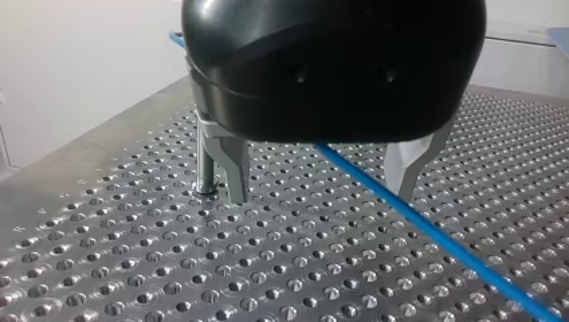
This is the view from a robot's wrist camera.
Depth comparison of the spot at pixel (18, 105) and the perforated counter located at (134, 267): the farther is the spot at pixel (18, 105).
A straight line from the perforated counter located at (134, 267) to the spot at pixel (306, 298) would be 9.4 centimetres long.
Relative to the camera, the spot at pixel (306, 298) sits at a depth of 21.4 centimetres.
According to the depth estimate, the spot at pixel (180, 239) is 24.6 centimetres from the camera.
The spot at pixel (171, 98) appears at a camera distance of 46.8 centimetres.
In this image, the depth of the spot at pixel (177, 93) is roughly 49.0 centimetres.
